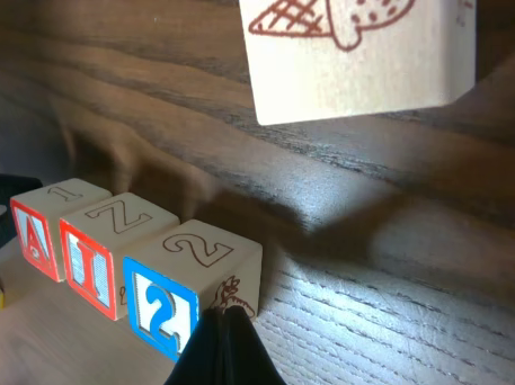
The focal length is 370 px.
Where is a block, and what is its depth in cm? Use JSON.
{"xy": [193, 270], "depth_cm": 9.8}
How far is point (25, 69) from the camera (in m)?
0.16
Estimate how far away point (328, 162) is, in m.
0.09
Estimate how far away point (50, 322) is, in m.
0.26
